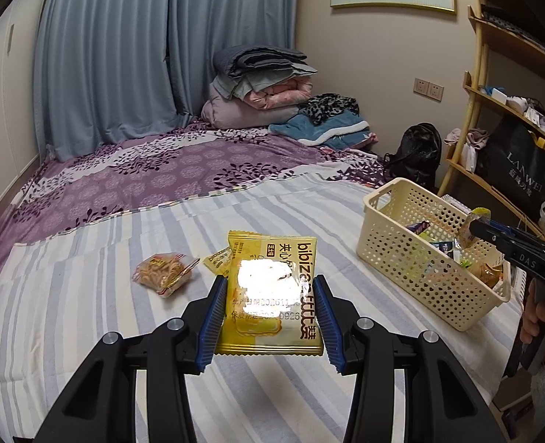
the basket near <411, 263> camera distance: 290 millimetres
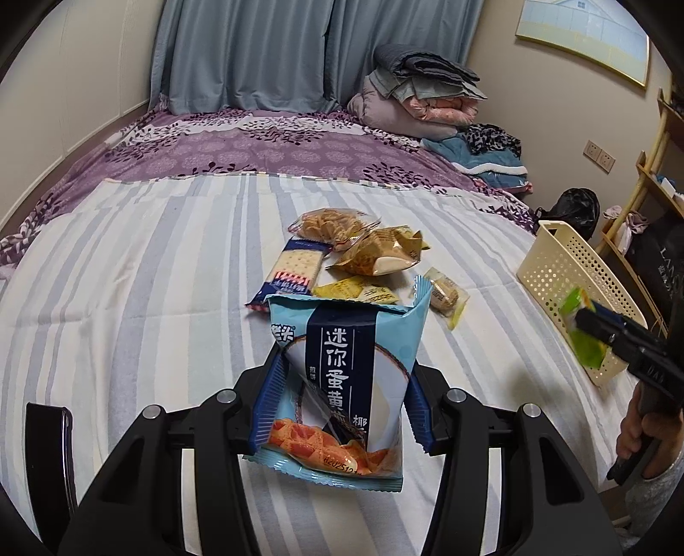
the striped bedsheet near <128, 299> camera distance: 215 millimetres
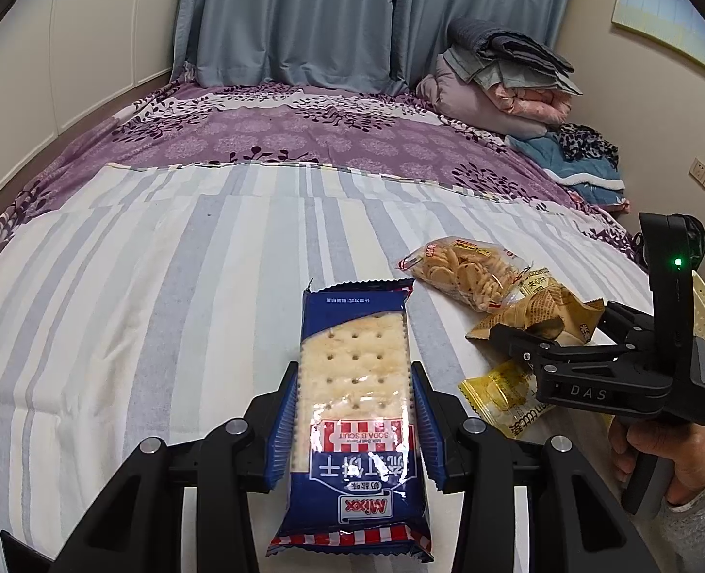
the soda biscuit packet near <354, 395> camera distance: 103 millimetres
